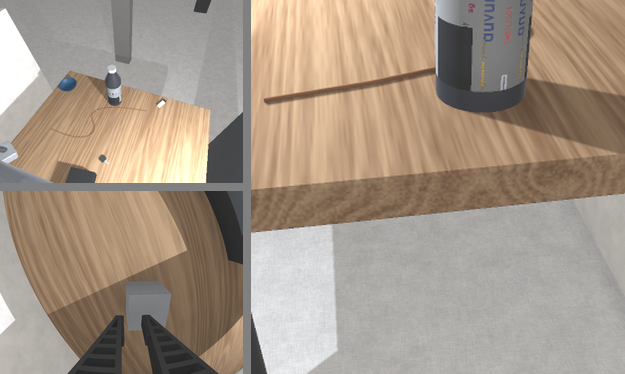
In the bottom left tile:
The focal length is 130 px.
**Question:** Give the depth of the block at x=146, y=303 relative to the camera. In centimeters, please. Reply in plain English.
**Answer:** Looks like 11.8 centimetres.

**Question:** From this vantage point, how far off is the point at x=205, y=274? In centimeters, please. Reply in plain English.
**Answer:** About 15.4 centimetres from the camera.

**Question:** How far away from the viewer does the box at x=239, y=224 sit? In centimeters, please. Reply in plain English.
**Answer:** It's about 9.3 centimetres away.

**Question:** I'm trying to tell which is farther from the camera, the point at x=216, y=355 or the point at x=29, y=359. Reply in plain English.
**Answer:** The point at x=29, y=359, I'd say.

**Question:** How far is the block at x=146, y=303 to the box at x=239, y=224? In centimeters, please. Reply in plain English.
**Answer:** That's roughly 14.8 centimetres.

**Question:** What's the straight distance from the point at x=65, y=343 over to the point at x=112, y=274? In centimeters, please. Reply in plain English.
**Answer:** It's about 51.0 centimetres.

